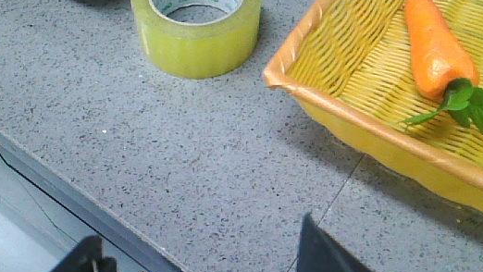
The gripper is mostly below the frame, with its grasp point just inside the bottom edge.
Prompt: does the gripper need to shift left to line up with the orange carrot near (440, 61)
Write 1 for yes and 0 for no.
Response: 0

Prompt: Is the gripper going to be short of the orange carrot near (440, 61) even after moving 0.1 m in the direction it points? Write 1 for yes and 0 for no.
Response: 1

